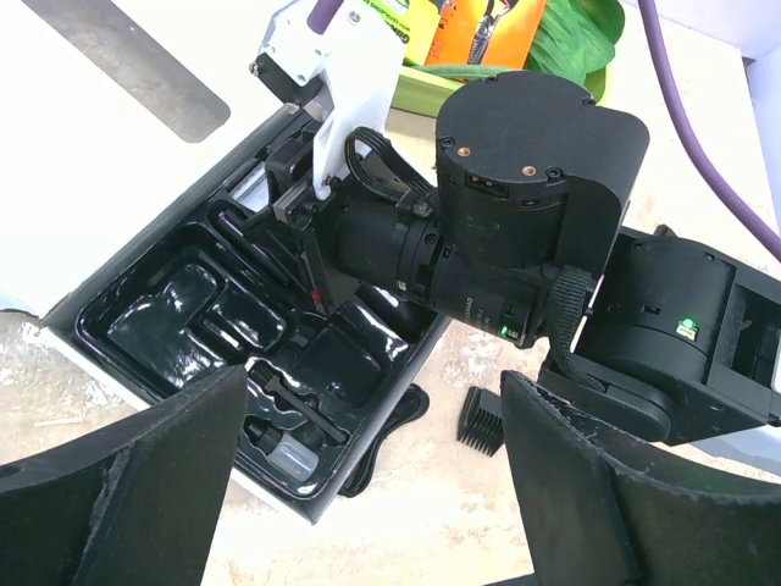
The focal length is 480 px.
Horizontally, is the gripper to the left or right of the comb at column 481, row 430 in the frame?
Answer:
left
Does a leftward translation of the gripper move it toward the black moulded tray at column 183, row 305? Return a boolean.
Answer:
true
In screen terms, is the comb up or down from the black moulded tray at column 183, row 305?
Answer:
down
